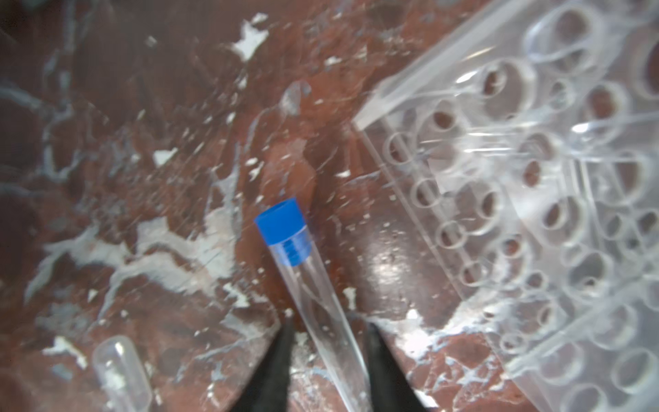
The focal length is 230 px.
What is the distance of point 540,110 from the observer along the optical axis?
8.8 cm

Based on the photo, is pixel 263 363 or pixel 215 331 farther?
pixel 215 331

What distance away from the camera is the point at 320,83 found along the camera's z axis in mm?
85

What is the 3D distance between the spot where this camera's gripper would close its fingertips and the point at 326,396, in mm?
35

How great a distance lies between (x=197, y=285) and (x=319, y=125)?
0.254 feet

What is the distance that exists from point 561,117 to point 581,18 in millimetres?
33

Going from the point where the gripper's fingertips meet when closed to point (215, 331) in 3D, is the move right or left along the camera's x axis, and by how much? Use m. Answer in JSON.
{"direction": "left", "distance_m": 0.047}

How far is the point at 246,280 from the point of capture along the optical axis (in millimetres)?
96

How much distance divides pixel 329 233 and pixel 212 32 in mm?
79

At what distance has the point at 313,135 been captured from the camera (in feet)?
0.287

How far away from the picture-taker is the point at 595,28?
8.6cm

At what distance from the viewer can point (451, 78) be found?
0.084m

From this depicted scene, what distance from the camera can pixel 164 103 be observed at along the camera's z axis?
8.3 cm

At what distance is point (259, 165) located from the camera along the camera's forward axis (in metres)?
0.088

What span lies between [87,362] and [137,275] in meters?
0.044

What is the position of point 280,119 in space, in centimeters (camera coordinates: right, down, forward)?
(-1.8, -3.0, 8.6)

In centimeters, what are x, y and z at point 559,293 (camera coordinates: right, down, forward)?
(10.3, 3.7, 10.3)

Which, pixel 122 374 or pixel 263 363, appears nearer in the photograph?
pixel 263 363

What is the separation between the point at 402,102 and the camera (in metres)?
0.086

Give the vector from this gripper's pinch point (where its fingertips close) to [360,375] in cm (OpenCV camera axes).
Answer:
(1.6, 2.2, 1.2)

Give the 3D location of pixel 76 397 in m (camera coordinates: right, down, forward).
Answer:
(-0.109, 0.078, 0.100)

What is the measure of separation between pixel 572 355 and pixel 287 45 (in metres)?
0.181

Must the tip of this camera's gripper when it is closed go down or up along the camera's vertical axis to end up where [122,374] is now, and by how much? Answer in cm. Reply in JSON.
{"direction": "down", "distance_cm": 1.7}

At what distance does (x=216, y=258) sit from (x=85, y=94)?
0.230 feet
